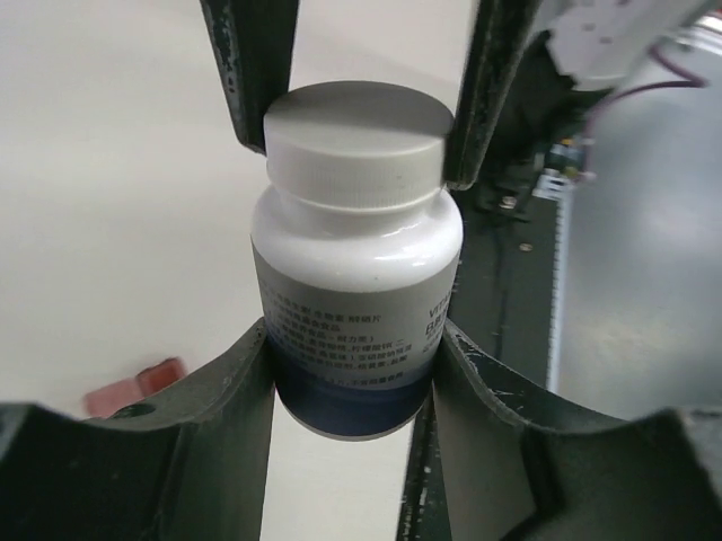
### Is the small white pill bottle at (357, 231) too broad to fit between fingers with a 4 inches opening? Answer yes or no.
no

### with the round white cap at (359, 145) as reference, is the small white pill bottle at (357, 231) up or down in the image
down

